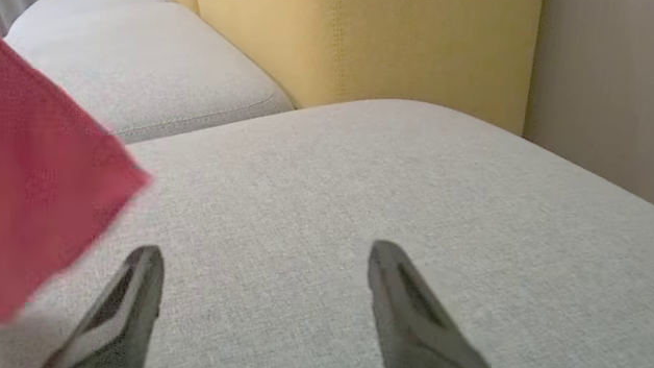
The estimated depth of the surface at (619, 197) from the camera is 13.9 inches.
Seen from the camera, the surface at (326, 41) lies at a depth of 26.0 inches.
In this image, the surface at (573, 16) is behind the surface at (391, 125) by roughly 9.0 inches.
The camera sees the surface at (587, 194) at a depth of 14.0 inches.
The estimated depth of the surface at (99, 20) from the camera is 46.8 inches.
The surface at (474, 268) appears at a camera distance of 10.9 inches.
The real-world distance between the surface at (619, 197) and the surface at (99, 20) is approximately 46.4 inches.
